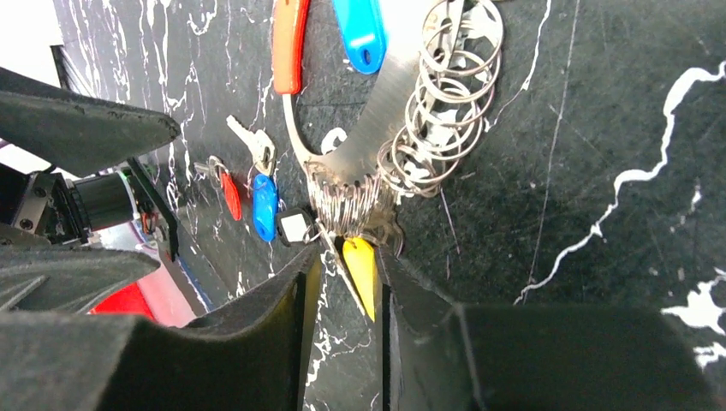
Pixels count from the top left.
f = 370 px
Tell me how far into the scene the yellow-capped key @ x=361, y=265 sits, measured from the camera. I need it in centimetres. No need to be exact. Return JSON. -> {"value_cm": 17}
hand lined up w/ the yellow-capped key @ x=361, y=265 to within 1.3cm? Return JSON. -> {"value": false}
